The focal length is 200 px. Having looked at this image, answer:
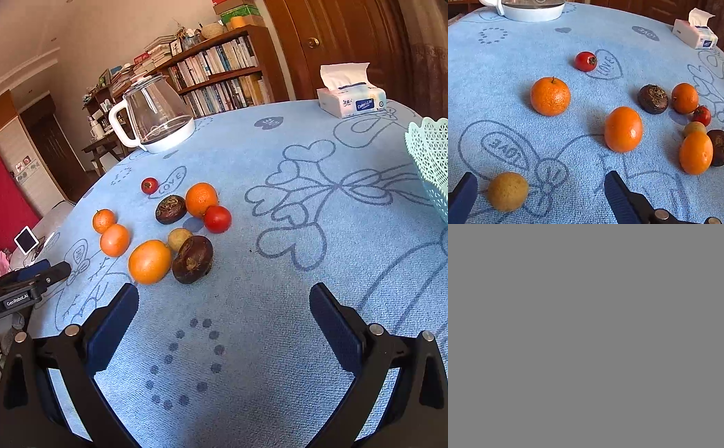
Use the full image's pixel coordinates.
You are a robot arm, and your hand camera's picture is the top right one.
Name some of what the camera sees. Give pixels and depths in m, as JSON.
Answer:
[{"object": "blue tablecloth", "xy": [510, 87], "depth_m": 0.218}]

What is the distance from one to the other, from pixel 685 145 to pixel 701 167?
0.093ft

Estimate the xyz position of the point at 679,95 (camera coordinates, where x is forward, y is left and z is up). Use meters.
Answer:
(0.242, -0.123, 0.022)

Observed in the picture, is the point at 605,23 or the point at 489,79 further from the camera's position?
the point at 605,23

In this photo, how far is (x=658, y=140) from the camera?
210 mm

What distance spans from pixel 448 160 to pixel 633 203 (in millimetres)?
144

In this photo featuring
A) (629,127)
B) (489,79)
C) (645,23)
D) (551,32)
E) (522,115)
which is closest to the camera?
(629,127)

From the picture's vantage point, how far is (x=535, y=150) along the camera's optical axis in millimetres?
167

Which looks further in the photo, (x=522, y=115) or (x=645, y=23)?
(x=645, y=23)

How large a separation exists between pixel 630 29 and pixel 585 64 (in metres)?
0.248

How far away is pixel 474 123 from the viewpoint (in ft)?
0.562

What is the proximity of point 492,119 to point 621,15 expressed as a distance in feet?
1.584

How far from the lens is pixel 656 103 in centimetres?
22.9

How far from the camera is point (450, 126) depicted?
0.159m

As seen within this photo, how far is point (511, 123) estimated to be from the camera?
183 mm

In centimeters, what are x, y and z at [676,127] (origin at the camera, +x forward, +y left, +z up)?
(23.2, -11.4, -1.7)

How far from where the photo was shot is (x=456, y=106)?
7.01 inches

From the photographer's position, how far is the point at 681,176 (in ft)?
0.593
